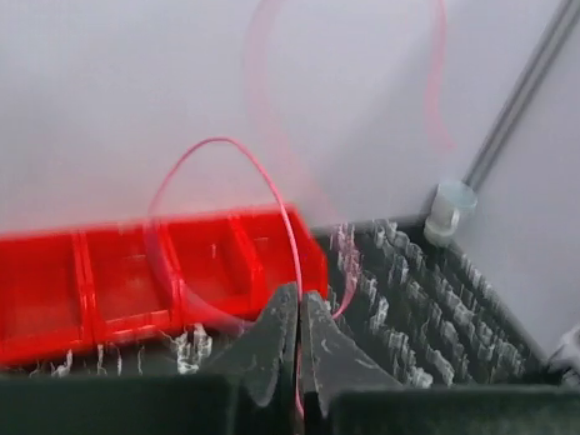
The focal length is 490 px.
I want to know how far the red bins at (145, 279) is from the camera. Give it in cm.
I'd say 79.8cm.
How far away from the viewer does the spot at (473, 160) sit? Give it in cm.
Estimated at 100.8cm.
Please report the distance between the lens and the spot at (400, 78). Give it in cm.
Depth: 78.6cm.
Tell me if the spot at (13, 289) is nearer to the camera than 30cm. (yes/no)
no
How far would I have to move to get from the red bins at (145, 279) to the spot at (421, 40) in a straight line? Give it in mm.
Estimated: 576mm.
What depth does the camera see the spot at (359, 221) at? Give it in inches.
About 39.5in.
